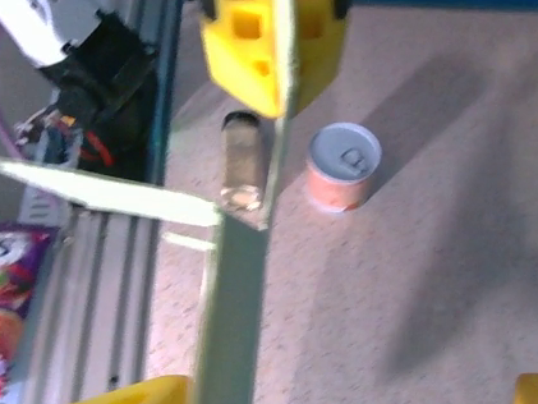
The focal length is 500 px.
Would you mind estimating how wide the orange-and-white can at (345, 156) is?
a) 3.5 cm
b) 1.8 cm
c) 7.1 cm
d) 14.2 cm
c
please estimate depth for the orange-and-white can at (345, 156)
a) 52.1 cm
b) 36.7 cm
a
